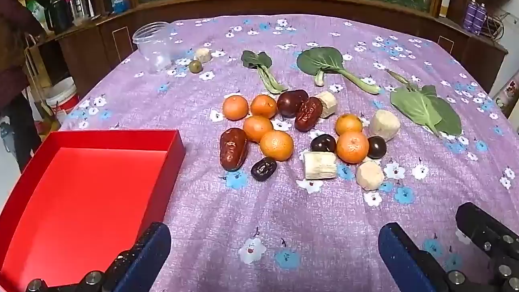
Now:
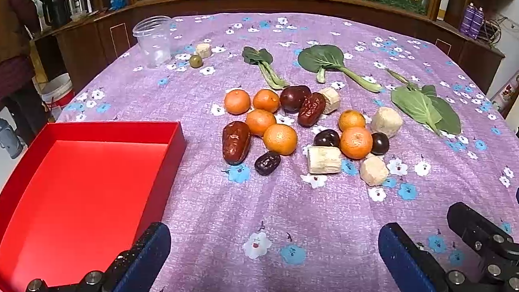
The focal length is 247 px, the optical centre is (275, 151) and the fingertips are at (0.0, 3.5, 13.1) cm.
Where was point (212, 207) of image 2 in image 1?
[209, 213]
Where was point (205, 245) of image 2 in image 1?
[202, 250]
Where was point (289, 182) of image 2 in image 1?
[284, 188]
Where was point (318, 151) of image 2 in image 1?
[314, 157]
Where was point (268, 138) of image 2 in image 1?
[265, 144]
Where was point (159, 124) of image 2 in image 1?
[159, 131]
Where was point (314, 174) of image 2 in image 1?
[310, 179]
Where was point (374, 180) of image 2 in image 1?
[369, 184]
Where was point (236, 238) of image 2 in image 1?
[232, 244]
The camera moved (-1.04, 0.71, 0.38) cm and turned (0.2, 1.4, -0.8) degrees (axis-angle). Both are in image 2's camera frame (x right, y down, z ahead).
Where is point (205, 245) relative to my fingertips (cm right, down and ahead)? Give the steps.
Same point in image 1: (202, 250)
Lens distortion: too large to triangulate
Depth by eye ≈ 18.8 cm
Right of the camera ≈ -5.8 cm
Down from the camera ≈ 7.7 cm
From the fingertips = (right, down, depth) - fingertips = (-5.8, 7.7, 18.8) - (0.0, 3.5, 13.1) = (-5.8, 4.2, 5.7) cm
Between the fingers? no
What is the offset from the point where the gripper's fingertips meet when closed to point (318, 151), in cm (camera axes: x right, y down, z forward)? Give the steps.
Same point in image 1: (314, 157)
Lens distortion: too large to triangulate
Depth by eye ≈ 23.8 cm
Right of the camera = (x - centre x) × depth / focal length = (318 - 275) × 23.8 / 247 = 4.1 cm
Down from the camera = (y - centre y) × depth / focal length = (151 - 151) × 23.8 / 247 = 0.0 cm
From the fingertips = (right, down, depth) - fingertips = (4.1, 0.0, 23.8) - (0.0, 3.5, 13.1) = (4.1, -3.5, 10.7) cm
Between the fingers? no
